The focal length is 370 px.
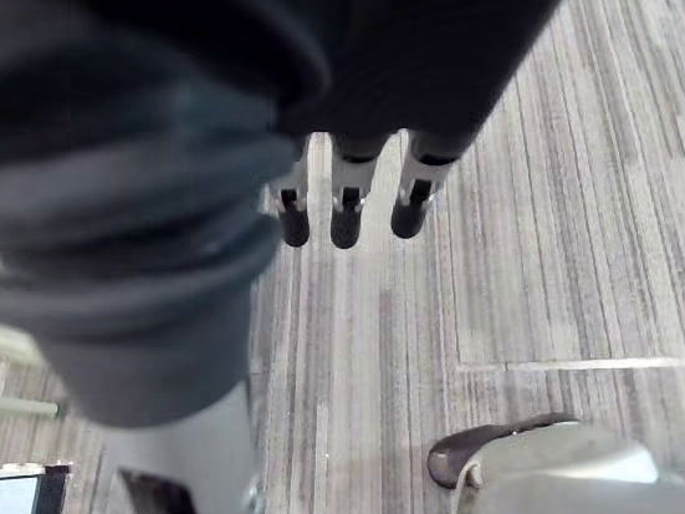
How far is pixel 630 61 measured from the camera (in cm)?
57.6

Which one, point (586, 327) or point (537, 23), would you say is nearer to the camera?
point (537, 23)

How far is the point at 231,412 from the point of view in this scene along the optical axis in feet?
0.226

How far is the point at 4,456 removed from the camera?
2.248 ft

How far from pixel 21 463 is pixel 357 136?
36.80 inches

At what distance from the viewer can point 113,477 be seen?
23.44 inches

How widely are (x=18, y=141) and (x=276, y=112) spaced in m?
0.031

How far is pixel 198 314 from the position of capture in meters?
0.056

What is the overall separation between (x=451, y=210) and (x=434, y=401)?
0.284m

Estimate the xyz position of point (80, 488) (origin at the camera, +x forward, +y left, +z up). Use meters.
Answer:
(0.605, 0.448, -0.395)

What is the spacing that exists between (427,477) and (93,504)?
21.71 inches

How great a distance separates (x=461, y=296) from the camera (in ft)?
1.755

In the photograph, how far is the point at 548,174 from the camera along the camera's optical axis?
0.556 metres

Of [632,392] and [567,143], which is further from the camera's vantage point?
[567,143]

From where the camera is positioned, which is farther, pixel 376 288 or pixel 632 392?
pixel 376 288

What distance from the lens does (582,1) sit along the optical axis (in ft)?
2.100

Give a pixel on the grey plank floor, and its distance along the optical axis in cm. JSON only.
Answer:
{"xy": [547, 223], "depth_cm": 53.3}

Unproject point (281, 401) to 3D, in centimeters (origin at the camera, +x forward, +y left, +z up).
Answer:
(55.9, 9.3, -22.1)
